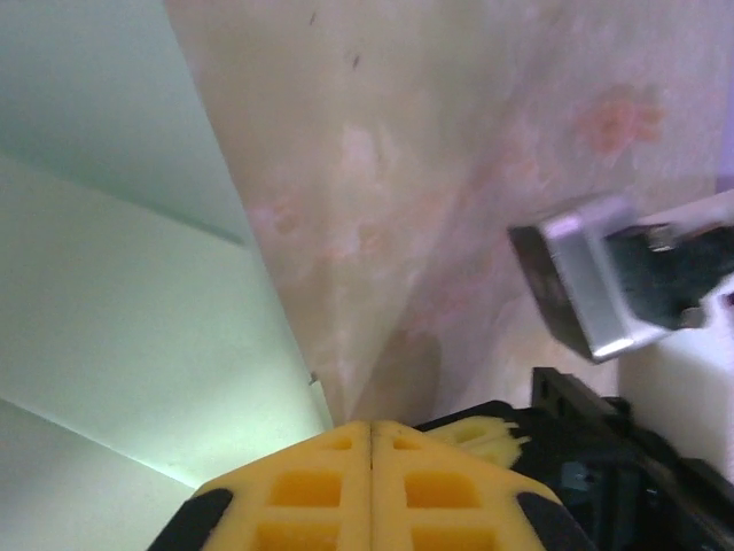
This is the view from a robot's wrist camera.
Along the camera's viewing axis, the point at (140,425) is 0.099 meters out.
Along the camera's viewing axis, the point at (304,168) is 0.120 meters out.
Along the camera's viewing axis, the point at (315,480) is 0.071 meters out.
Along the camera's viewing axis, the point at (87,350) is 0.090 meters out.
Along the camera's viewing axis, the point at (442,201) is 0.162 meters out.
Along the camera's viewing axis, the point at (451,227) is 0.168 meters out.
